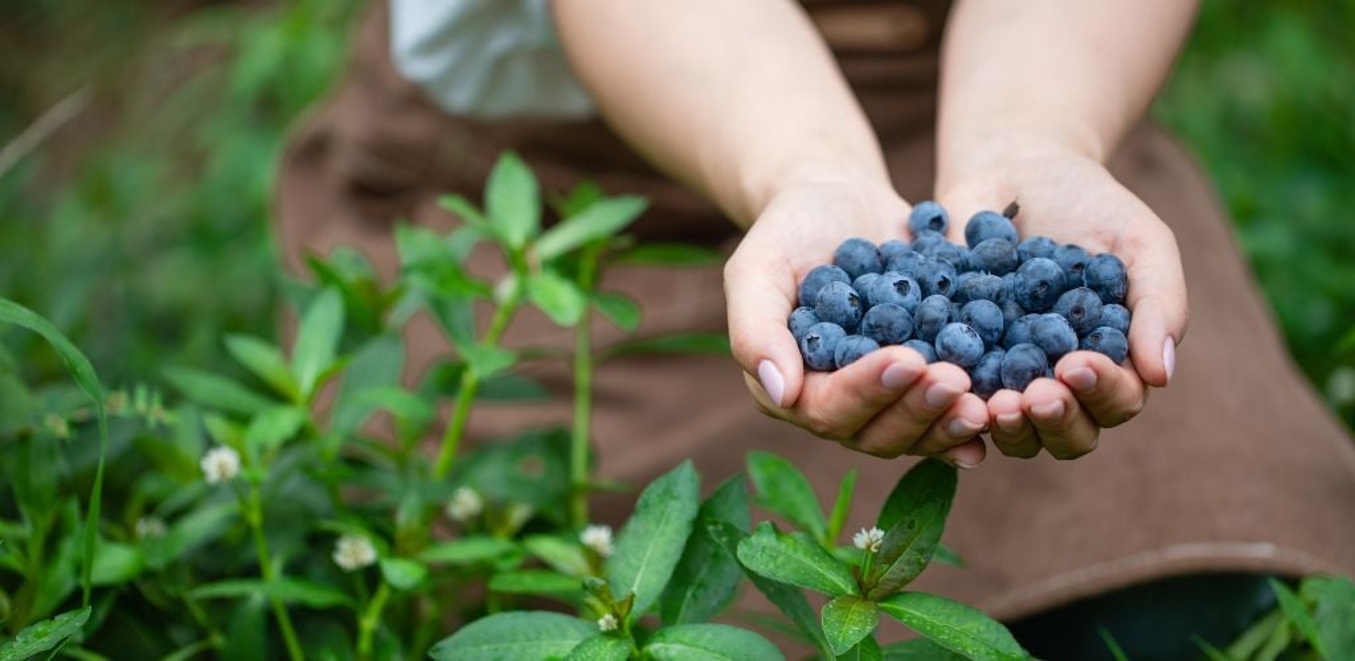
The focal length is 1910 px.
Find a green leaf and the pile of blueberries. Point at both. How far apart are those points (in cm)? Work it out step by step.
Green leaf: pixel (655, 537), depth ~ 66.7 cm
Pile of blueberries: pixel (963, 299), depth ~ 68.6 cm
Offset in the image plane ~ 13.8 cm
Depth offset = 68.6 - 66.7 = 1.9 cm
Straight-line distance = sqrt(offset in the image plane**2 + depth offset**2) = sqrt(13.8**2 + 1.9**2) = 13.9 cm
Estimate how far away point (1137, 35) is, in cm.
80.3
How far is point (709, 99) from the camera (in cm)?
78.9
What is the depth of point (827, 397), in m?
0.63
